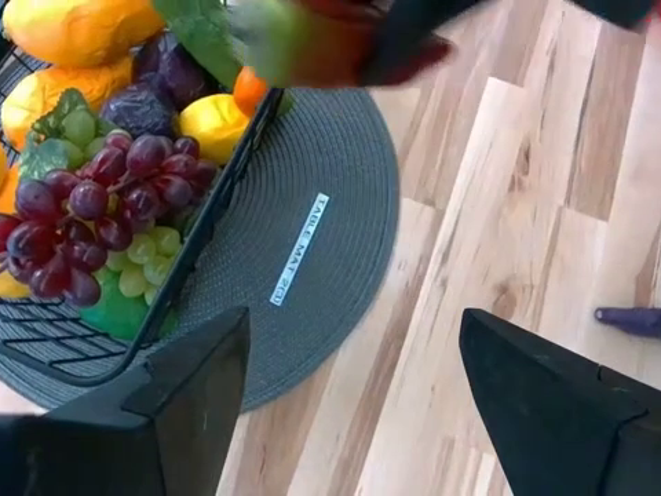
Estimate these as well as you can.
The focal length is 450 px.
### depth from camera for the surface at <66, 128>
Somewhere near 27.4 centimeters.

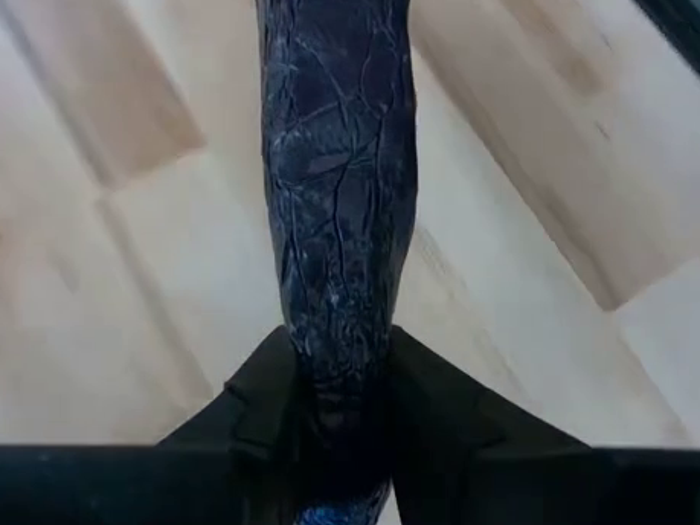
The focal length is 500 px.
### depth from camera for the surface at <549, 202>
Somewhere near 18.4 centimeters.

